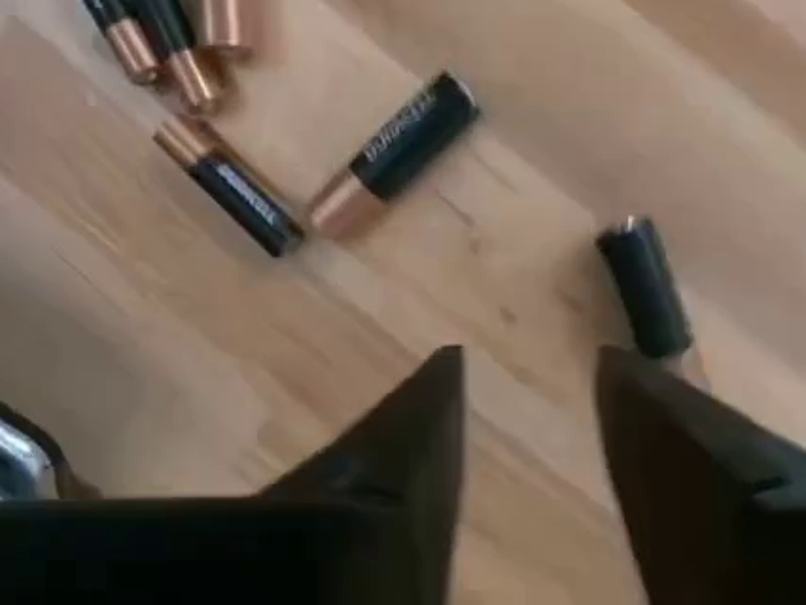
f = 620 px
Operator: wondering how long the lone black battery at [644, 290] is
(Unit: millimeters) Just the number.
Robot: 35
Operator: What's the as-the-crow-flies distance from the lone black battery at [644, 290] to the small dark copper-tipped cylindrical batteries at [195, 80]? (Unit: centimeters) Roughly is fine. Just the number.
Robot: 12
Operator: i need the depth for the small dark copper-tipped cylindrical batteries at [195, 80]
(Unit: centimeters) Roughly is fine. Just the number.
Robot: 15
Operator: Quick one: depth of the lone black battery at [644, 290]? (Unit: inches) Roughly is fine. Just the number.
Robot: 6
